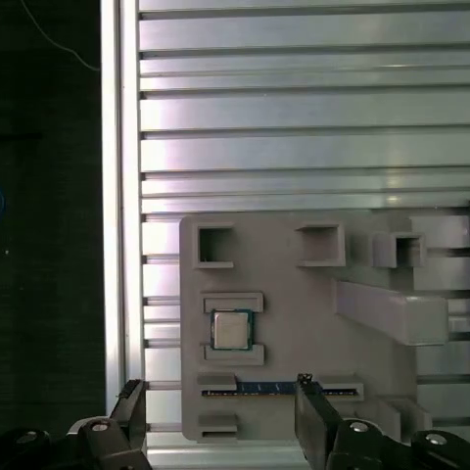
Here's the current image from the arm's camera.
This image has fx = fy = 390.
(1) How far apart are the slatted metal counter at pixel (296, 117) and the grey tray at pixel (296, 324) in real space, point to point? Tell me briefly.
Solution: Close to 19.7 cm.
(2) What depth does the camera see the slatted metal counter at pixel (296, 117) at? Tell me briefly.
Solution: Roughly 37.2 cm.
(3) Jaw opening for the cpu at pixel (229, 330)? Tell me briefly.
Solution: It's about 3.8 cm across.
